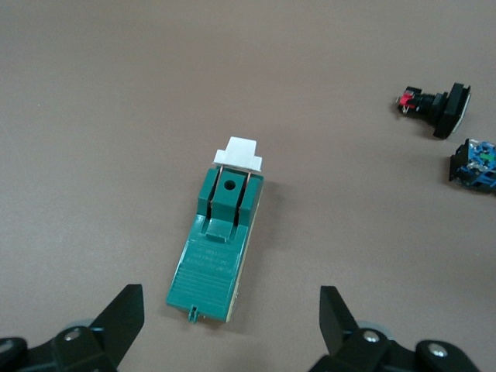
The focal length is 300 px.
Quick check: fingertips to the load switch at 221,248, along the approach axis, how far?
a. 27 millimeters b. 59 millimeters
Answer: b. 59 millimeters
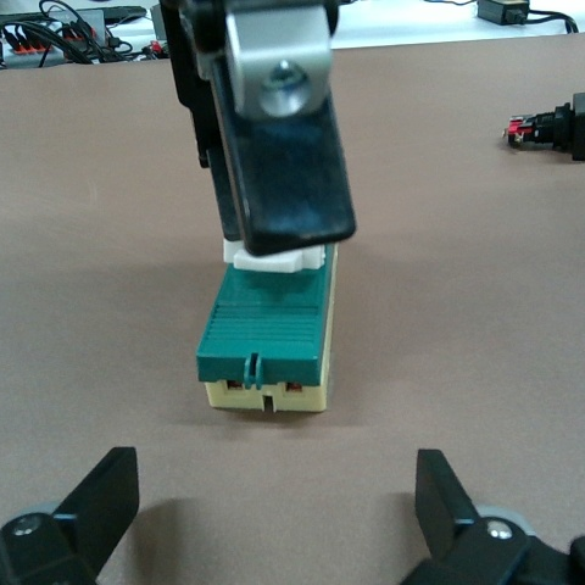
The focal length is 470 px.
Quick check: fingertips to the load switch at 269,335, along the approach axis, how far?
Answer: 9 millimeters
